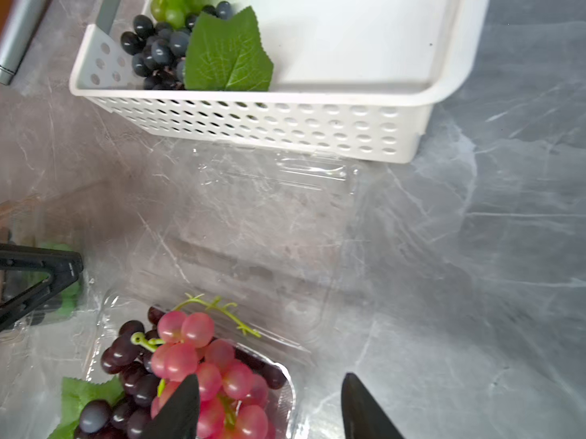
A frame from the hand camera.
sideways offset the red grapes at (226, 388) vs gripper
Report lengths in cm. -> For the red grapes at (226, 388): 2.6 cm left.
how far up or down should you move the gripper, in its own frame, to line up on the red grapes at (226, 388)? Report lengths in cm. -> You'd move 5.9 cm down.
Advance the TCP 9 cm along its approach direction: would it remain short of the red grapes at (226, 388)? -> no
